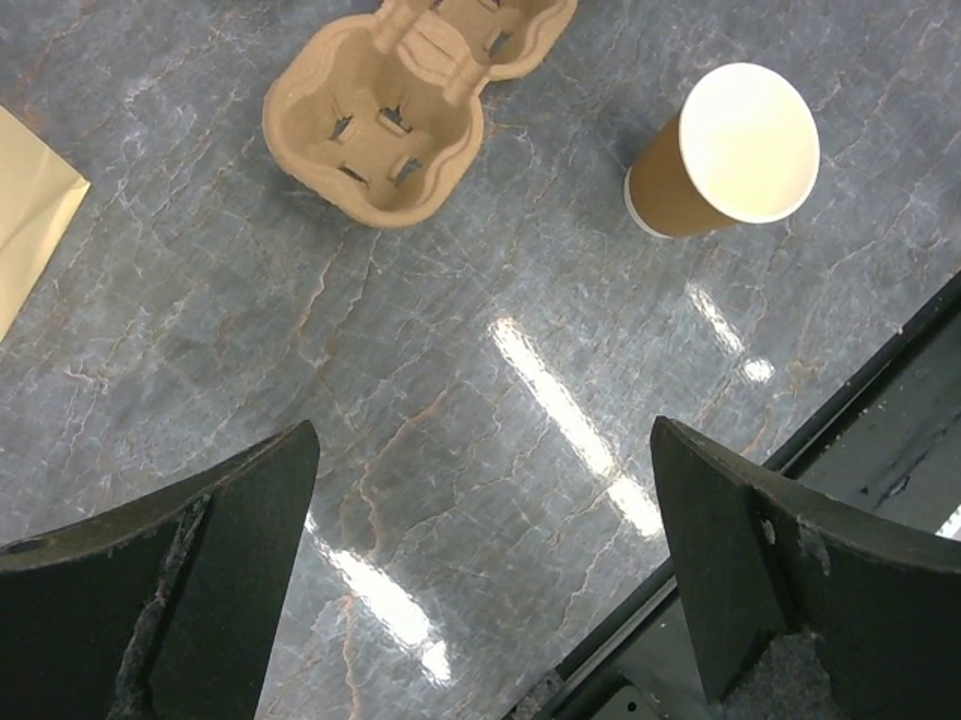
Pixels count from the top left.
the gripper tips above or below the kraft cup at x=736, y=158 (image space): Below
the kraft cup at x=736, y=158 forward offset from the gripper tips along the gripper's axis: 21 cm
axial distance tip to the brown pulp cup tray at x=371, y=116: 26 cm
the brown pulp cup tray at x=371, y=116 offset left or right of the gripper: Left by 7 cm
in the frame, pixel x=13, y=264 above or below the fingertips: Above
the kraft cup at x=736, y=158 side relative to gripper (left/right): Right
